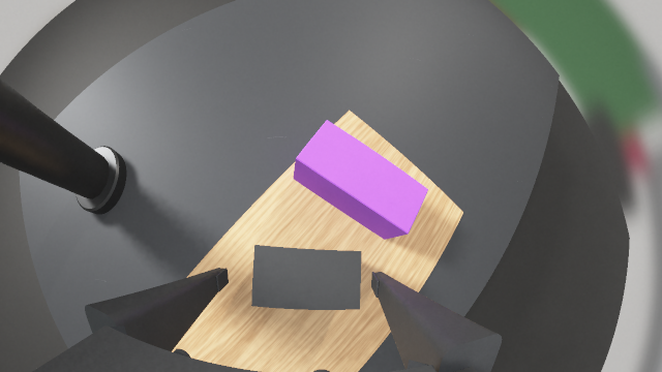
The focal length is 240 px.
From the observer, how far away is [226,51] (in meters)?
0.31

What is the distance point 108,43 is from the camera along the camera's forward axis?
3.433 feet

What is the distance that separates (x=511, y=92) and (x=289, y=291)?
63.2 centimetres

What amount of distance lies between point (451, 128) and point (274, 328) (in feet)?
1.23

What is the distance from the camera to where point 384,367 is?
8.79 inches

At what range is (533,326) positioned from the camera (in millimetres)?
1020

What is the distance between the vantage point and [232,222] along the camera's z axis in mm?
244

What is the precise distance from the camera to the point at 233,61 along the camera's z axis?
1.013ft

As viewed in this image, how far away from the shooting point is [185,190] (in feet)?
0.80

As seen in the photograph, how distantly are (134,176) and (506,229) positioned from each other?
0.55 meters

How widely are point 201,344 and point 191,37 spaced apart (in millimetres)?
460

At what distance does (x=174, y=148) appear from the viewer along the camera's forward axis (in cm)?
25.4

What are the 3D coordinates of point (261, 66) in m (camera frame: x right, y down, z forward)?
(-0.103, -0.177, 0.314)

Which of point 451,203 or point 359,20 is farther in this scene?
point 359,20

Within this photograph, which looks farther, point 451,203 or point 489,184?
point 489,184

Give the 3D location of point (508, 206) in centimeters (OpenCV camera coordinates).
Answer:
(30.2, 3.4, 32.9)

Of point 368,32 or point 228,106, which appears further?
point 368,32
